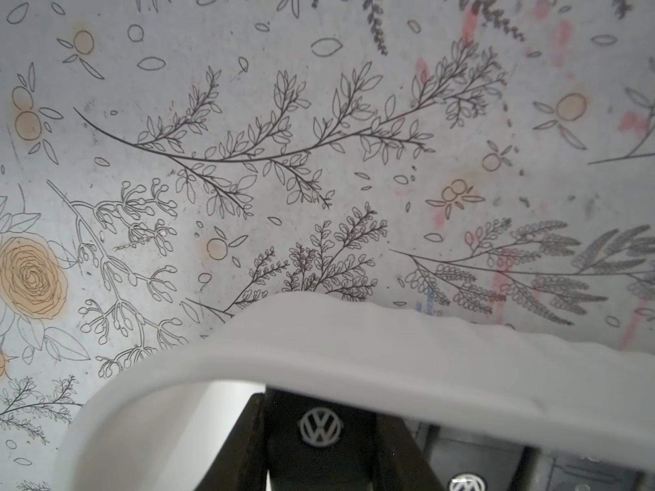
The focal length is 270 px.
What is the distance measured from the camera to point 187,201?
11.2 centimetres

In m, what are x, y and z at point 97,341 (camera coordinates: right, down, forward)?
(-0.112, 0.044, 0.129)

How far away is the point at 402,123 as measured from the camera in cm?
10.0

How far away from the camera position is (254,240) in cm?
11.2

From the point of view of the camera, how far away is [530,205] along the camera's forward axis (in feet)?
0.332

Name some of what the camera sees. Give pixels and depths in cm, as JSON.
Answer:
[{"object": "car key", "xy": [321, 426], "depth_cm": 7.5}]

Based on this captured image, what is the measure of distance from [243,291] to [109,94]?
0.091 meters

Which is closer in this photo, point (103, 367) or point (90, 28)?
point (90, 28)

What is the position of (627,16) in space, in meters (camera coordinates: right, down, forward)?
(0.091, -0.066, 0.089)

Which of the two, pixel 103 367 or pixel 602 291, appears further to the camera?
pixel 103 367

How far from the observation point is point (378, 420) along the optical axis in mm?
78

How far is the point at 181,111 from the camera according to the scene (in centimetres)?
10.5

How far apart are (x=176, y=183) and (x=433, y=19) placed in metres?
0.109

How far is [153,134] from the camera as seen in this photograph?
108mm

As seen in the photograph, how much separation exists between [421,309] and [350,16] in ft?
0.337

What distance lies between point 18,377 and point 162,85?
161 millimetres

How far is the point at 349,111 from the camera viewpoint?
3.95 inches
